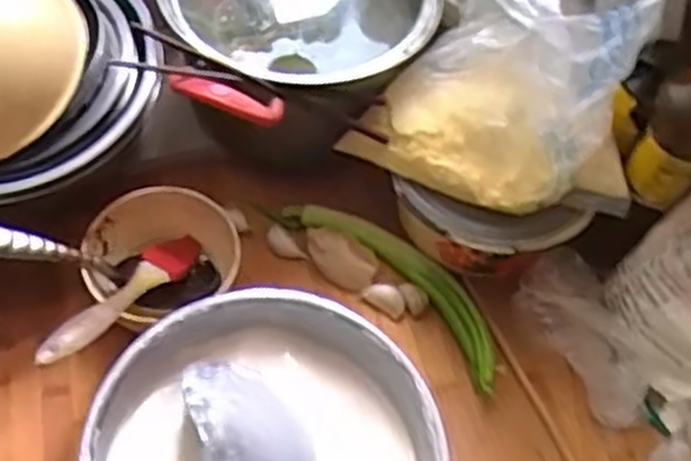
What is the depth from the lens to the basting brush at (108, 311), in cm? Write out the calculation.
Edges: (34, 357), (195, 240)
True size parallel to the image plane ≈ 14.7 cm
Apparent size = √((195 − 34)² + (357 − 240)²) = 199 px
Focal length ≈ 840 px
Distance = focal length × true size / apparent size = 840 × 14.7 / 199 = 62.1 cm
